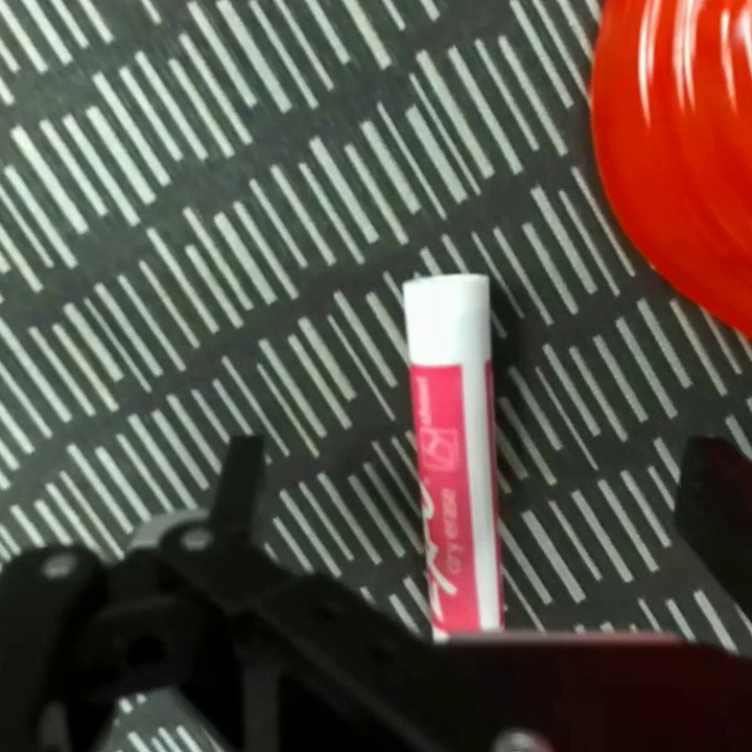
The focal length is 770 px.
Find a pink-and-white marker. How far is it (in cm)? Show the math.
Location: (447, 301)
Opposite edges: (418, 457), (494, 454)
Apparent size = sqrt((494 - 418)**2 + (457 - 454)**2) = 76 px
Actual size ~ 1.7 cm
Distance from the camera = focal length * actual size / apparent size = 770 * 1.7 / 76 = 17.2 cm
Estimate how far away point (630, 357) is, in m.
0.177
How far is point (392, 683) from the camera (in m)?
0.080
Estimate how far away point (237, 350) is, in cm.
17.9
